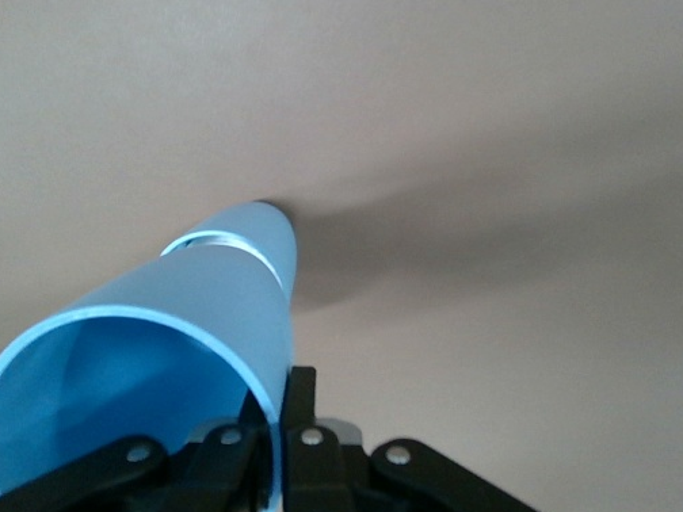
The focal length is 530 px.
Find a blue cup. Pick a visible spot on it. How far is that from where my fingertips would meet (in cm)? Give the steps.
Where the fingertips would meet: pixel (287, 399), depth ≈ 16.4 cm
Blue cup: pixel (160, 354), depth ≈ 20.3 cm
Forward = object depth - fingertip depth = 20.3 - 16.4 = 3.9 cm
Right of the fingertips ≈ -5.2 cm
Down from the fingertips ≈ -0.3 cm
Total distance = √(forward² + right² + down²) = √(3.9² + (-5.2)² + (-0.3)²) = 6.5 cm
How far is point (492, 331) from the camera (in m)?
0.392
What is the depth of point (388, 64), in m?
0.346
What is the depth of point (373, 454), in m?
0.112
